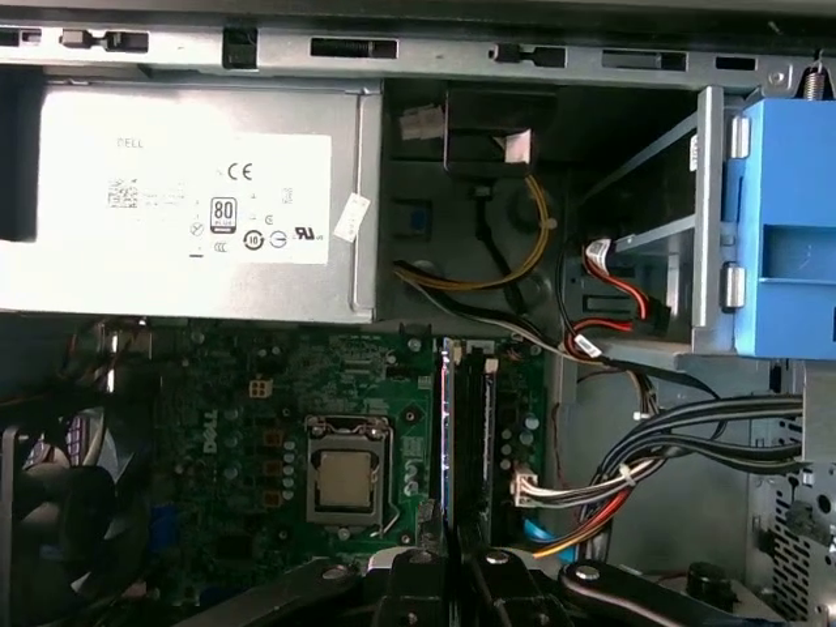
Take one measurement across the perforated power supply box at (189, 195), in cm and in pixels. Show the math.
Physical span ≈ 7.7 cm
Edge pixels: (187, 315), (191, 84)
Span in pixels = √((191 − 187)² + (315 − 84)²) = 231 px
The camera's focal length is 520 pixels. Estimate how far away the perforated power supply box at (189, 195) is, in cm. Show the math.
Depth = focal length × physical span / span in pixels = 520 × 7.7 / 231 = 17.3 cm
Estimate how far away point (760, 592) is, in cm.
32.9
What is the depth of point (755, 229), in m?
0.160
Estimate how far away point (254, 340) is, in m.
0.313
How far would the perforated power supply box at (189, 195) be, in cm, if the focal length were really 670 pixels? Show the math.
Depth = focal length × physical span / span in pixels = 670 × 7.7 / 231 = 22.3 cm
